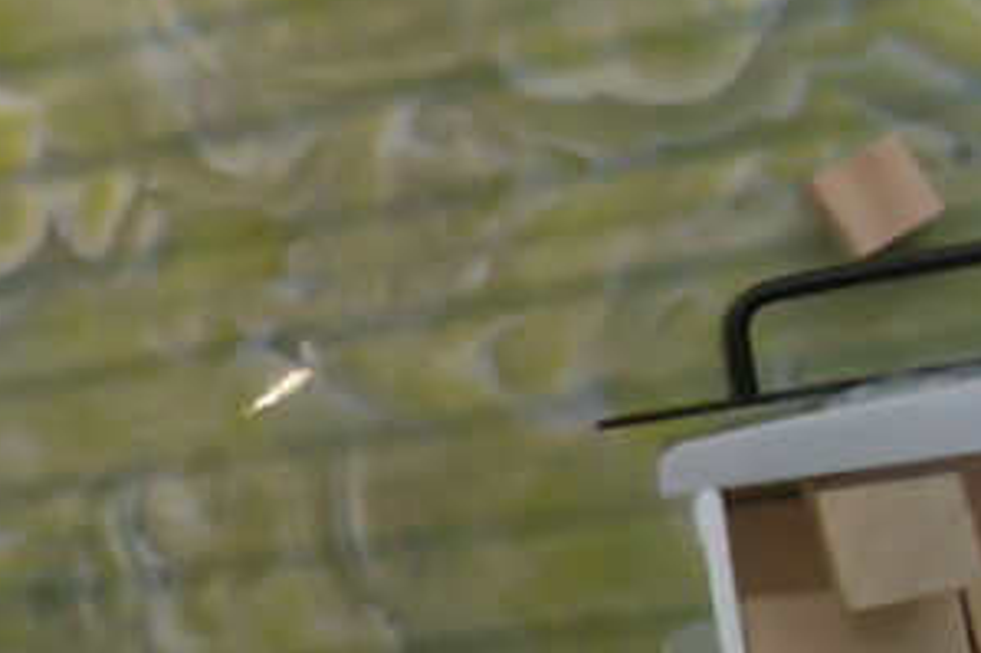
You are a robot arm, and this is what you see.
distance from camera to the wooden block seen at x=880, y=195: 47 cm
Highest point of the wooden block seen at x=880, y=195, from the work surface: 3 cm
